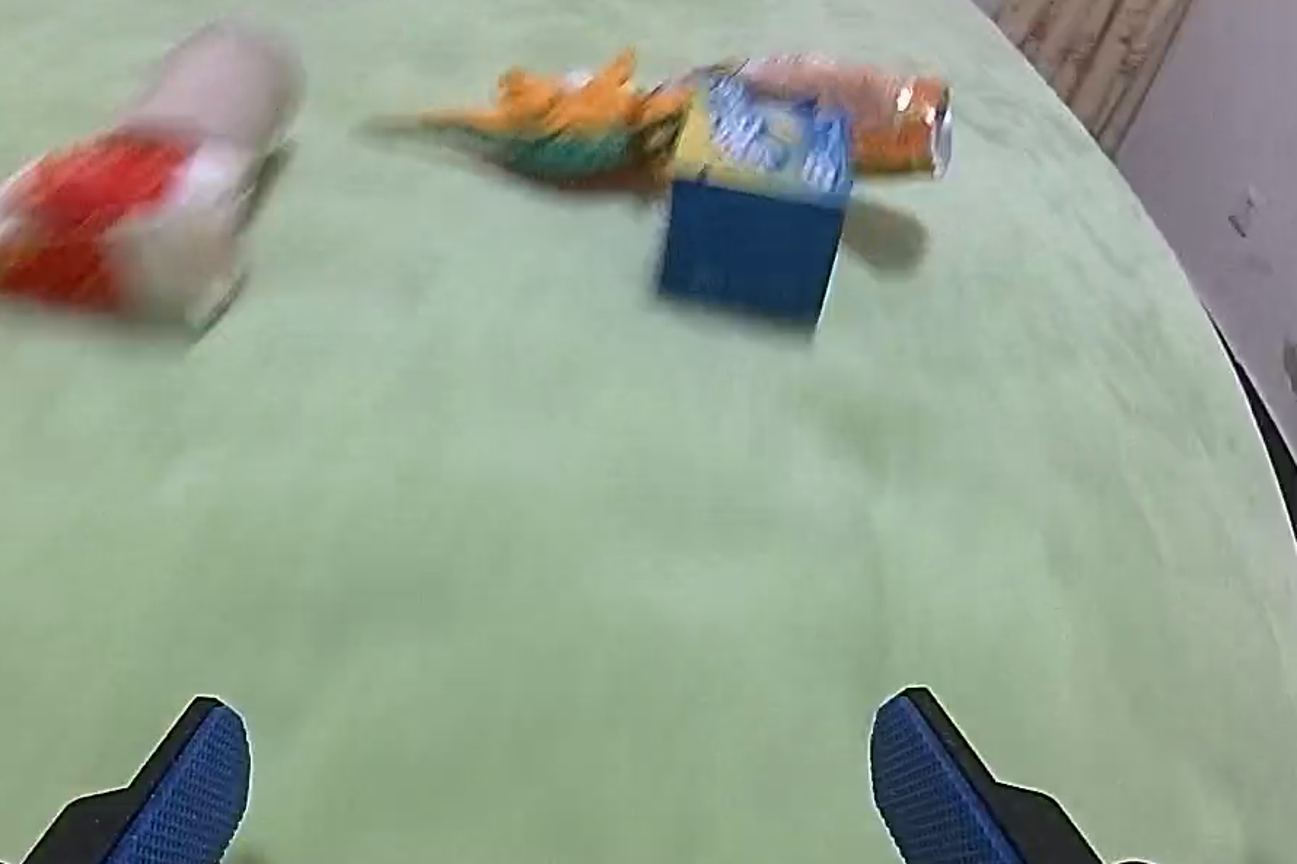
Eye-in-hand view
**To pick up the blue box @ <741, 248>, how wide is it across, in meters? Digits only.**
0.052

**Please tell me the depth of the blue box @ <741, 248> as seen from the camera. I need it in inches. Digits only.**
10.2

